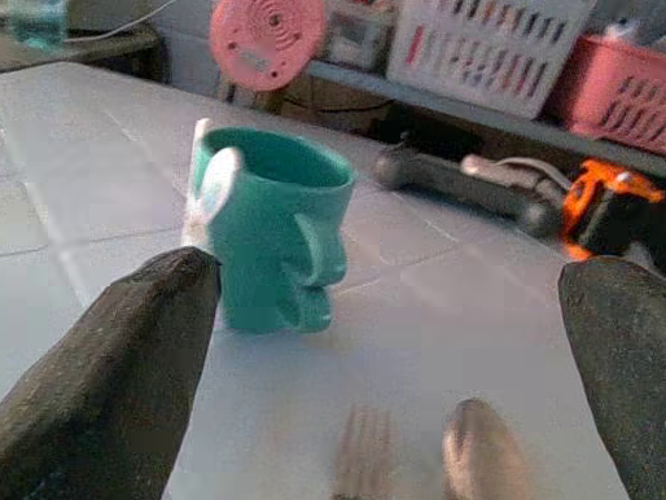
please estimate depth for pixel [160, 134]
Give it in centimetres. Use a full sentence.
From the lens, pixel [160, 134] is about 53.8 centimetres away.
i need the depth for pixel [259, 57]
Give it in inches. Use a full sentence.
The estimated depth of pixel [259, 57] from the camera is 25.3 inches.
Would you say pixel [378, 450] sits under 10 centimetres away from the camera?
No
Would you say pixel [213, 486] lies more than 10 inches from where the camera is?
No
